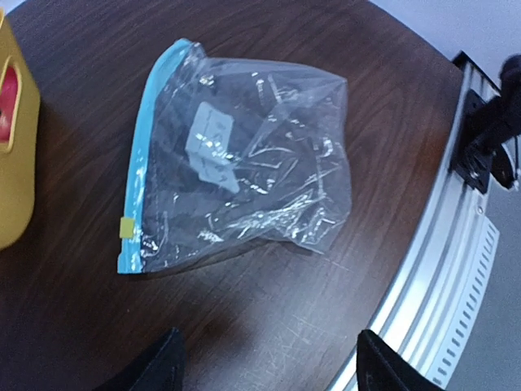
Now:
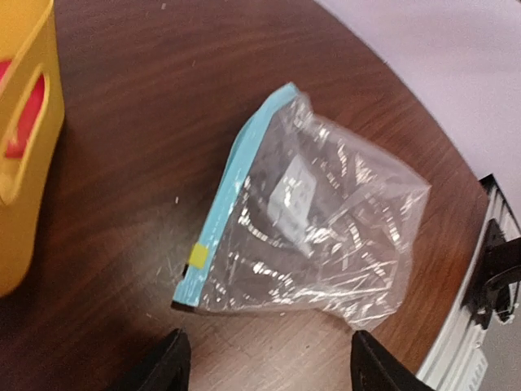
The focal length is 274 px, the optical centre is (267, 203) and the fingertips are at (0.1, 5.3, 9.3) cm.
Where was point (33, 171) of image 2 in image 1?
[22, 141]
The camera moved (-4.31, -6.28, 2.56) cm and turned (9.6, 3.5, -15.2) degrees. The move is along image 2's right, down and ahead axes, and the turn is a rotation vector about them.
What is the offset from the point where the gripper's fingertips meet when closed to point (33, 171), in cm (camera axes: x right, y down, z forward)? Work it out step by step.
In image 1: (22, 141)
Lens distortion: too large to triangulate
Depth by eye ≈ 13.0 cm
Right of the camera ≈ -14.9 cm
Down from the camera ≈ -2.1 cm
Offset = (right, down, depth) − fingertips = (-14.9, -2.1, 13.0) − (0.1, 5.3, 9.3) = (-15.0, -7.4, 3.7) cm
Between the fingers? no
